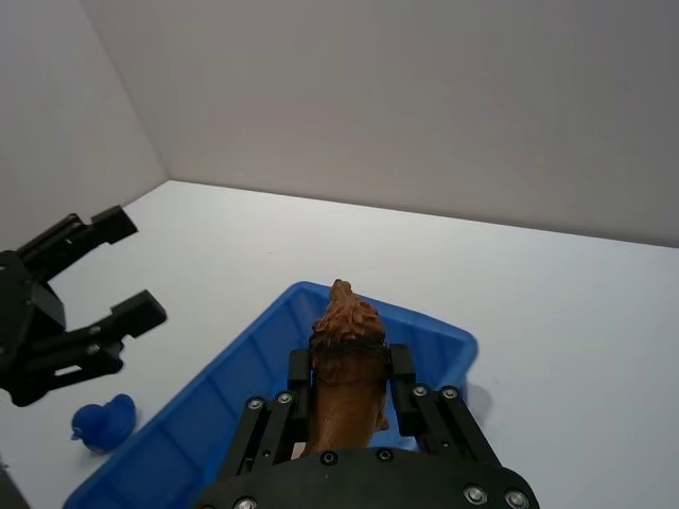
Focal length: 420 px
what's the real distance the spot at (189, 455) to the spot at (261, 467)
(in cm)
About 24.1 centimeters.
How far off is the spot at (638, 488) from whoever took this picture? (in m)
Its depth is about 0.254 meters.
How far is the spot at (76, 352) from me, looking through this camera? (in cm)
It's about 17.7 centimeters away.
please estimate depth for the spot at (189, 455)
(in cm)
It's roughly 31.8 centimeters from the lens.
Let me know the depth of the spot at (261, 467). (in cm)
That's 11.6 centimeters.
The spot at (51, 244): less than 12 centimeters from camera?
no
